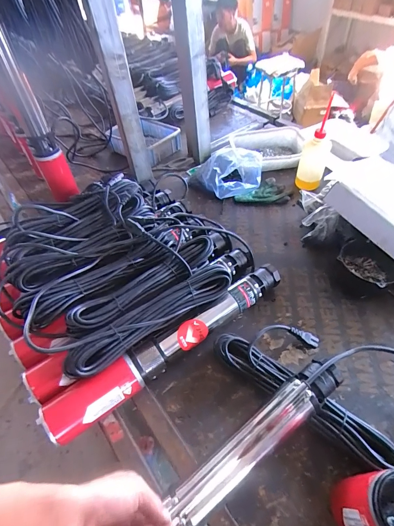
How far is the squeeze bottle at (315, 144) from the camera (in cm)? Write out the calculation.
Edges: (333, 91), (304, 190)
Real span ≈ 29.7 cm
Span in pixels = √((333 - 304)² + (190 - 91)²) = 103 px
Focal length ≈ 300 px
Depth = focal length × real span / span in pixels = 300 × 29.7 / 103 = 86.5 cm
